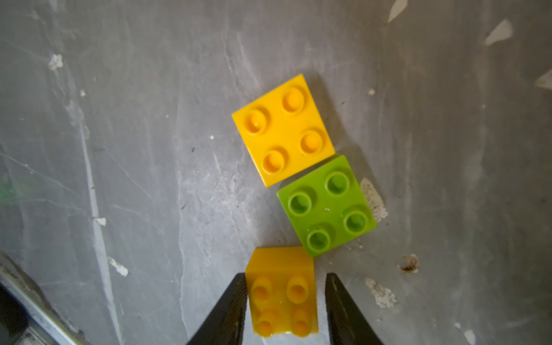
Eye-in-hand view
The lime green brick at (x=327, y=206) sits 1.8 inches from the gripper's fingertips.
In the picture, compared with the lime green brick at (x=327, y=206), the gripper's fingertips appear lower.
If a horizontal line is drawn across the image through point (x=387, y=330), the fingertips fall above it.
